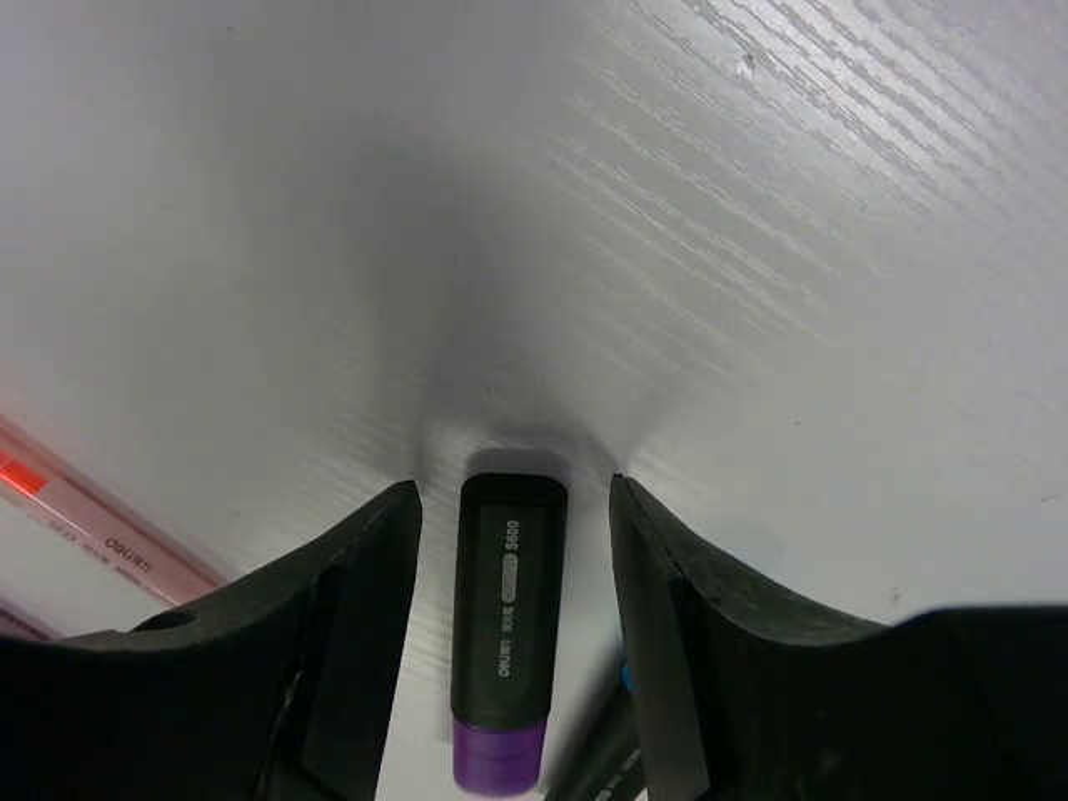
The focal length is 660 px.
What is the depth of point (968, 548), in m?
0.164
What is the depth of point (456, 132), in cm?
11.3
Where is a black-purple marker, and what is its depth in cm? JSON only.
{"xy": [513, 516], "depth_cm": 14.4}
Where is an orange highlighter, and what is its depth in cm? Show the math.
Pixel: (30, 484)
Edge pixels: (81, 548), (107, 511)
Size in the image = √((107 - 81)² + (548 - 511)²) = 45 px
Real size ≈ 1.0 cm
Depth = focal length · real size / size in the image = 660 · 1.0 / 45 = 14.7 cm
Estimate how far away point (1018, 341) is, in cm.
13.4
